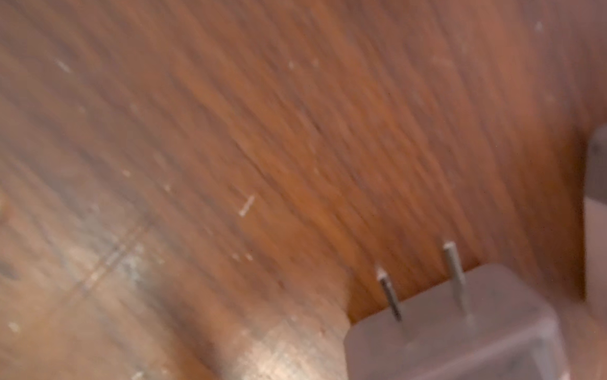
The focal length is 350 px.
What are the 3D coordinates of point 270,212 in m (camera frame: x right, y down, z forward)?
(-0.006, 0.005, 0.075)

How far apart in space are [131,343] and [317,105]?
0.063 m

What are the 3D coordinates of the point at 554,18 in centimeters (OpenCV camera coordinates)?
(4.9, -3.2, 6.6)

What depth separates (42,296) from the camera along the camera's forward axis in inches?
3.19

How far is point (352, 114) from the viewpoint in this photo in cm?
7.1

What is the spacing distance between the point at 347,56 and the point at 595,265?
68 millimetres

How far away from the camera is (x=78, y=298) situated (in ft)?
0.265

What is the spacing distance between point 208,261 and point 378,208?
0.122 ft

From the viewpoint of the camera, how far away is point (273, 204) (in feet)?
0.247

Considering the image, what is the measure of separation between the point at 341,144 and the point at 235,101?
0.067ft

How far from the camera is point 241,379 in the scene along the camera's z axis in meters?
0.084

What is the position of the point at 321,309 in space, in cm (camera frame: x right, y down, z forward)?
(0.4, 2.6, 8.0)

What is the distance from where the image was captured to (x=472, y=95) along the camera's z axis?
0.069 meters

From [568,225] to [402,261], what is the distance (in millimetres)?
42

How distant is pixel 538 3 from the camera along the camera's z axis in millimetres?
66

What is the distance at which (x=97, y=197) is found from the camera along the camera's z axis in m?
0.076

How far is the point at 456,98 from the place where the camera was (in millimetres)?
70

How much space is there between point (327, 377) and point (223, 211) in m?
0.046
